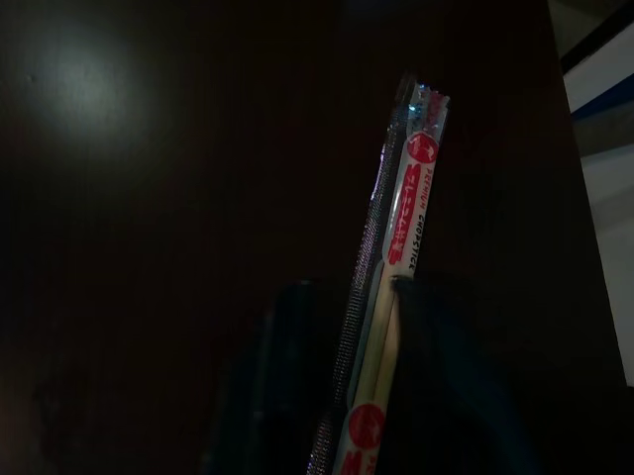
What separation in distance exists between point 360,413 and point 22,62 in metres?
0.14

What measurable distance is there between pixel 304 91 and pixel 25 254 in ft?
0.30

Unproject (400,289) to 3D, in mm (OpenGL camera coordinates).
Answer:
(21, -14, -101)

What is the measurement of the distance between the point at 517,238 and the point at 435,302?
58 mm

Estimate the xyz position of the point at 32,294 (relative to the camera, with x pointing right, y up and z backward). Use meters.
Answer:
(-0.073, -0.016, -0.102)

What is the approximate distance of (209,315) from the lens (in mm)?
109

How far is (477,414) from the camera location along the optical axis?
2.56 inches

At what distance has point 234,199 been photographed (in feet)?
0.39

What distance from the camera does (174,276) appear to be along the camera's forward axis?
10.9cm

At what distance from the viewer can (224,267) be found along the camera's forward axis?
4.44 inches

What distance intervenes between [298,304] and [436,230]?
0.201ft

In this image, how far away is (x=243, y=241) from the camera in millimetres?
115

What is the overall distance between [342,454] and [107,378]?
2.41 inches

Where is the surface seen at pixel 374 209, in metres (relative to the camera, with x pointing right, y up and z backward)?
(0.017, 0.007, -0.122)

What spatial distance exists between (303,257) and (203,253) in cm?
2.9

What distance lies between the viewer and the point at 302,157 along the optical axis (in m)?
0.13

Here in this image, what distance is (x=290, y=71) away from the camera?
132 mm

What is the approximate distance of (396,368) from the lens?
104 mm
